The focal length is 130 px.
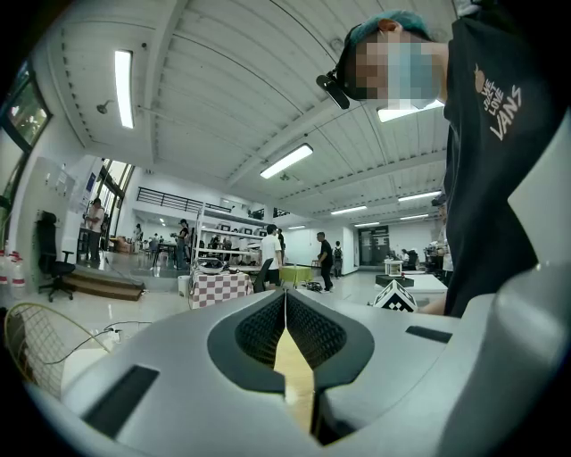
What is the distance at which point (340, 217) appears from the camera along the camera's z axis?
5227 millimetres

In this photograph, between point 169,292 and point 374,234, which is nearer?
point 169,292

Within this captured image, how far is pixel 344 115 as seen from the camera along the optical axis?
1.534m

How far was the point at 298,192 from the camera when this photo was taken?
166.76 inches

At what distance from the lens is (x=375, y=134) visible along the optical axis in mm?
1745

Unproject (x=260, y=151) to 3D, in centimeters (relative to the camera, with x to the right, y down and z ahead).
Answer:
(-47.5, -139.3, 228.8)

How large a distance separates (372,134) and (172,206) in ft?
25.856

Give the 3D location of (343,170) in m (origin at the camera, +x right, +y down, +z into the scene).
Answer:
(1.361, -1.316, 2.926)

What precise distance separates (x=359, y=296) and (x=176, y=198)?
828.0 cm

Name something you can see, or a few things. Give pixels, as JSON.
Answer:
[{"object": "ribbed white ceiling", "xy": [205, 80]}]

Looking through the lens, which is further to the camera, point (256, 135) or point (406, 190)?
point (406, 190)

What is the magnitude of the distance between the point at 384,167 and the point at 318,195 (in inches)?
84.33

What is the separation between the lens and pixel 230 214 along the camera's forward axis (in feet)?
9.728

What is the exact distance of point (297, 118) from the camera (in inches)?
65.81

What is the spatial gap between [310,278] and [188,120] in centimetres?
441.9

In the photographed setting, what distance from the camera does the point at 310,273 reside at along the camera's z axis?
11.966 ft

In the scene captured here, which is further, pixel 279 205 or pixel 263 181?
pixel 279 205

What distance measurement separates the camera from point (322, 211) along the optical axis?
536.7 cm
